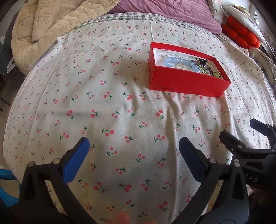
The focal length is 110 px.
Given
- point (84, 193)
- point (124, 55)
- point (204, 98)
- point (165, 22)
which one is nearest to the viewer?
point (84, 193)

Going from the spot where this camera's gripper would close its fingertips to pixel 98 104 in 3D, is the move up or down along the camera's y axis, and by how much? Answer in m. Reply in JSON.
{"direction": "up", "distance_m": 0.042}

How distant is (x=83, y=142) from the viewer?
91 millimetres

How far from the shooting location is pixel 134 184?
12.0cm

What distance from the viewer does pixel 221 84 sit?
0.521ft

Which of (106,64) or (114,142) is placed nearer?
(114,142)

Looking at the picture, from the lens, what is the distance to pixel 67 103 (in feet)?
0.568

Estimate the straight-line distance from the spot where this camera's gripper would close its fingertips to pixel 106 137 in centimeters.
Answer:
4.6

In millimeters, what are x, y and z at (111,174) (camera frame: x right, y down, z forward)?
(-30, 91, 123)

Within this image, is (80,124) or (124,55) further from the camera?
(124,55)

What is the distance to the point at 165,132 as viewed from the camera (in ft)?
0.530

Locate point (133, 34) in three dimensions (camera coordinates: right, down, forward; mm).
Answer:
(-1, -254, 302)

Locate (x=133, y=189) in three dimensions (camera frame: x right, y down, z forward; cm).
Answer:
(0.0, 11.3, 11.6)

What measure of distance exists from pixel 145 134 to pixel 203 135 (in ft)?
0.365

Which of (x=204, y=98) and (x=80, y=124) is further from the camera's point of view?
(x=204, y=98)

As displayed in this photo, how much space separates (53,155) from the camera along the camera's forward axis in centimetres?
13.1

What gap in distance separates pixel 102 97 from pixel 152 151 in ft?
0.400

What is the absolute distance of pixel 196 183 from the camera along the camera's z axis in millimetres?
114

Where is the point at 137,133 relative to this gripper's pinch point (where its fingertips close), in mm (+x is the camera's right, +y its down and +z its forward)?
(7, 2, 29)

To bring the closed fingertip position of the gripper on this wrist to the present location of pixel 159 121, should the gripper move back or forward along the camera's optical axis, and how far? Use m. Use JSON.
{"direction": "forward", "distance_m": 0.040}

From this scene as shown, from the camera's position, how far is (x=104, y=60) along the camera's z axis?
226 millimetres

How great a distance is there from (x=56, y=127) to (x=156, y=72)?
0.200 meters

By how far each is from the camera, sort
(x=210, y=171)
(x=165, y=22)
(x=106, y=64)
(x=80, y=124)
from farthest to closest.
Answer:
(x=165, y=22) → (x=106, y=64) → (x=80, y=124) → (x=210, y=171)

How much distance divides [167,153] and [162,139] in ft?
0.078

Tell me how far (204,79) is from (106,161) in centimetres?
21.4

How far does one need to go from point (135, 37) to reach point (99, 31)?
5.52 inches

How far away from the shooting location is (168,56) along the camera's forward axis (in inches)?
7.88
